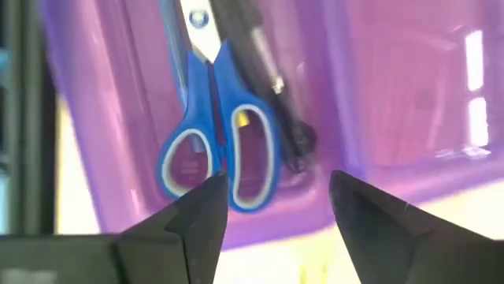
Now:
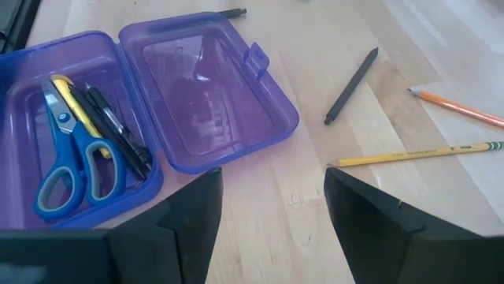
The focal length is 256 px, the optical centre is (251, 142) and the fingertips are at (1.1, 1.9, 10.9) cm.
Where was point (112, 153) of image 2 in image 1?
[265, 129]
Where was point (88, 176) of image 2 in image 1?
[231, 161]
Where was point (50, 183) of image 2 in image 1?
[174, 149]
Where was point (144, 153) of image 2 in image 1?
[307, 137]
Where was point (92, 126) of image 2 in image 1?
[235, 62]
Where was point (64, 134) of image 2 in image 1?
[198, 62]
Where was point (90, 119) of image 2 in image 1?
[232, 46]
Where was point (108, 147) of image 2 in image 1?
[261, 118]
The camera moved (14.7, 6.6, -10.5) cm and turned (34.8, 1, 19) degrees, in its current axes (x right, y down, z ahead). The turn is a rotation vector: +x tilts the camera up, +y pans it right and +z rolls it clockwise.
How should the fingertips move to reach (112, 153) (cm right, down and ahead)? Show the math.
Match in image 1: (265, 129)
Lens distortion: small
Without the rotation = (265, 129) rotated by (-34.8, -1, -19) degrees = (286, 294)
Shift in x = 286 - 112 = 174 px
Pixels from centre = 286 - 251 = 35 px
Depth = (focal length × move right - pixels from centre × move ahead) / shift = (256 × 14.7 - 35 × (-10.5)) / 174 = (3763.2 - (-367.5)) / 174 = 4130.7 / 174 = 23.7 cm
Right of the camera = (x - centre x) × depth / focal length = (112 - 251) × 23.7 / 256 = -12.9 cm
Down from the camera = (y - centre y) × depth / focal length = (153 - 142) × 23.7 / 256 = 1.0 cm
Offset = (right, down, depth) - fingertips = (-12.9, 1.0, 23.7) - (1.1, 1.9, 10.9) = (-14.0, -0.9, 12.8) cm
If I closed now, would that point be between the fingertips? no
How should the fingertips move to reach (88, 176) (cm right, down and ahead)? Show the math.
Match in image 1: (231, 161)
Lens distortion: small
Without the rotation = (231, 161) rotated by (-34.8, -1, -19) degrees = (261, 355)
Shift in y = 355 - 176 = 179 px
Pixels from centre = 355 - 142 = 213 px
Depth = (focal length × move down - pixels from centre × move ahead) / shift = (256 × 6.6 - 213 × (-10.5)) / 179 = (1689.6 - (-2236.5)) / 179 = 3926.1 / 179 = 21.9 cm
Right of the camera ≈ -14.1 cm
Down from the camera ≈ 3.0 cm
Offset = (right, down, depth) - fingertips = (-14.1, 3.0, 21.9) - (1.1, 1.9, 10.9) = (-15.2, 1.1, 11.0) cm
If I closed now, would that point be between the fingertips? no
